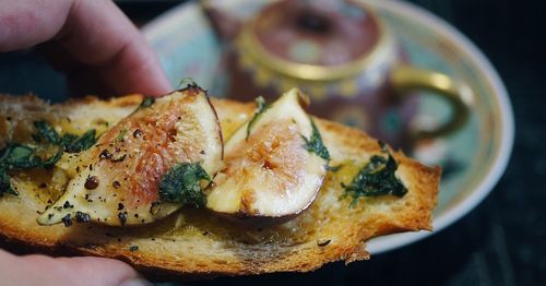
* **the sliced fig at (143,164) depth from viewpoint (inches):** 8.9
* **deeper of the gold teapot handle at (440,90) and the green herb leaf at (376,180):** gold teapot handle
* **the sliced fig at (143,164) estimated length (inches):** 1.9
* **grip width for the gold teapot handle at (440,90) (inches):** 1.3
